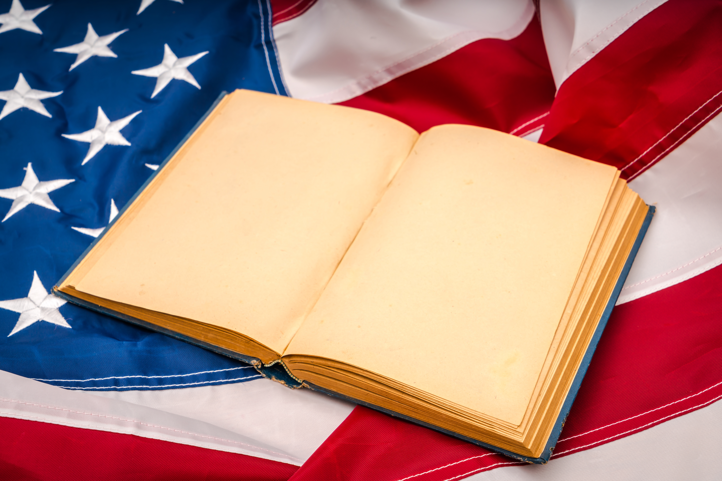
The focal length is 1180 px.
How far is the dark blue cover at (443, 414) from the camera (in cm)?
65.1
